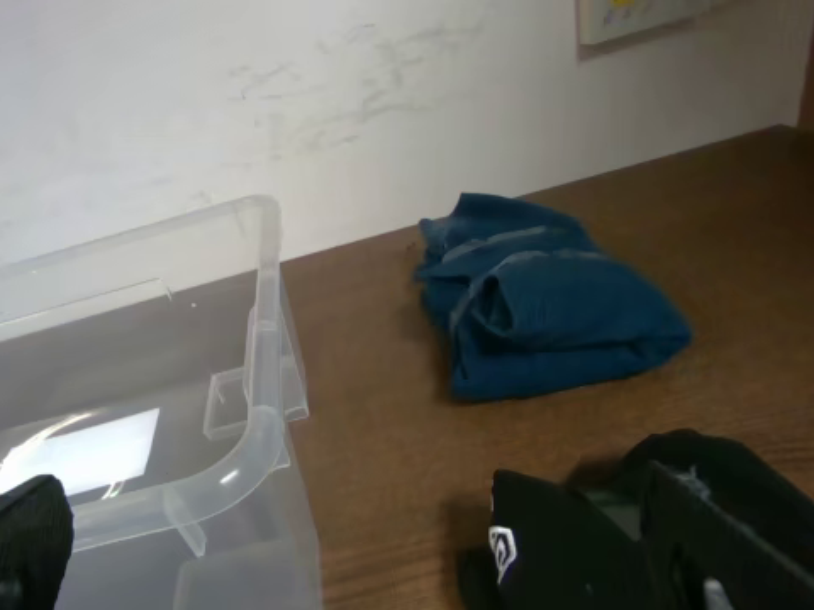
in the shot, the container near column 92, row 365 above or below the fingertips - Above.
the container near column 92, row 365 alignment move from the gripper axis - Left by 20.0 centimeters, down by 16.4 centimeters.
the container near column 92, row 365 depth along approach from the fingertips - 31.9 centimeters.
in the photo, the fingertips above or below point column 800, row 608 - Above.
